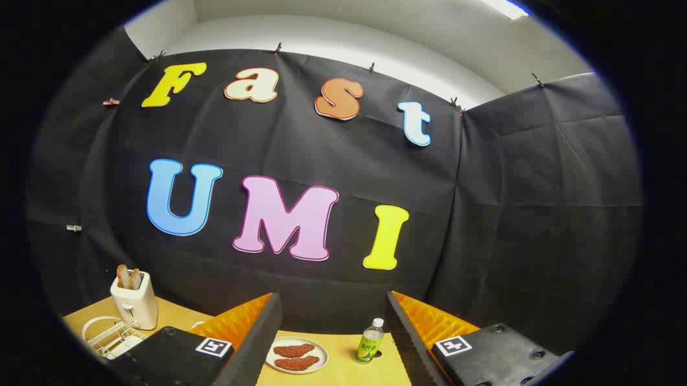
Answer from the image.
Query: Compute the depth of point (475, 263) in camera coordinates. Give it in mm. Answer in JSON.
Result: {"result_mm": 759}
Query: Out of point (365, 206) and point (284, 279), which one is the farther away? Answer in JSON.
Result: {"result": "point (365, 206)"}
Query: In this picture, how far from the camera is point (371, 112)? Give it in mm. Answer in JSON.
Result: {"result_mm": 895}
